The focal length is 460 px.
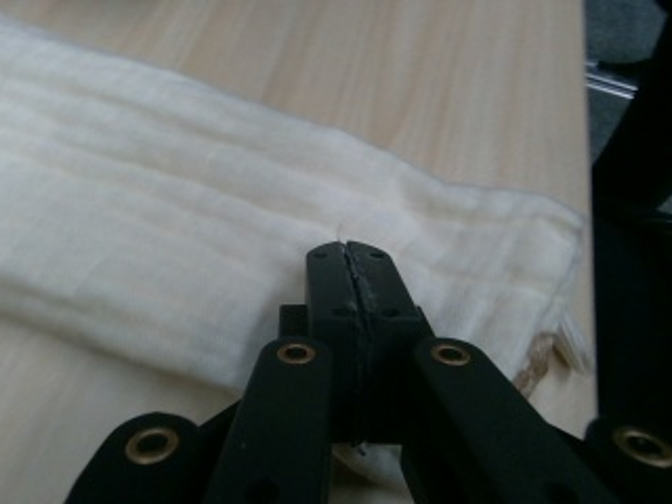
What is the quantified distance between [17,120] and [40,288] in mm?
55

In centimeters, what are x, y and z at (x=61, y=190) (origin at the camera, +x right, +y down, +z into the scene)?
(-6.4, -1.5, 10.2)

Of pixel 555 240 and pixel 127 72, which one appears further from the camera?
pixel 127 72

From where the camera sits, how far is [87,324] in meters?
0.105

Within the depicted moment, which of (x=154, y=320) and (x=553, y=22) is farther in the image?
(x=553, y=22)

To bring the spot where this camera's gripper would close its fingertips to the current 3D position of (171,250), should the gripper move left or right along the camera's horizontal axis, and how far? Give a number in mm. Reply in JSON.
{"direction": "left", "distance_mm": 38}

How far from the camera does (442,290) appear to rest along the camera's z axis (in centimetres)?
10.3

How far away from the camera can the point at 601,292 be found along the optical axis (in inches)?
8.36

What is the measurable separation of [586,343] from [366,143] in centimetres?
7.2

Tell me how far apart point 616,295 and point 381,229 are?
0.505 feet

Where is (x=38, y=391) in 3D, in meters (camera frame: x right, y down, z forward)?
(-0.067, 0.032, 0.098)

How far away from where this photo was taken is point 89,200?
0.102m

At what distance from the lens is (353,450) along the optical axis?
0.085 meters

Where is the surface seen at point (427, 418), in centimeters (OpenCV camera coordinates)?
(1.3, 2.5, 6.8)

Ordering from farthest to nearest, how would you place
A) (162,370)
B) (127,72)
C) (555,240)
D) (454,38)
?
(454,38), (127,72), (555,240), (162,370)

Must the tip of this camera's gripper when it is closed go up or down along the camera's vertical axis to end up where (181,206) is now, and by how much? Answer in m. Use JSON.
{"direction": "up", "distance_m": 0.018}

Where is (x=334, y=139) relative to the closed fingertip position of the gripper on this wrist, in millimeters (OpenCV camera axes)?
(-2, -39, 15)

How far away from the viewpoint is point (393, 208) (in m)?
0.115

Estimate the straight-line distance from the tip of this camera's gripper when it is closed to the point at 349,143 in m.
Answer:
0.038

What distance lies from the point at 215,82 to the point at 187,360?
0.093 m

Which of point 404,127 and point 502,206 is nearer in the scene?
point 502,206

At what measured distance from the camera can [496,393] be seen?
6.5 centimetres

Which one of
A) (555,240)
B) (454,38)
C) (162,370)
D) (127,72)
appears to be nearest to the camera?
(162,370)

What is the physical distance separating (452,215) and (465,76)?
70 millimetres

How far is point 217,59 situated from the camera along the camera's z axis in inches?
5.76

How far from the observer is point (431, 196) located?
11.6 centimetres

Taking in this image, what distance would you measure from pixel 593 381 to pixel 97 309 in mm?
114
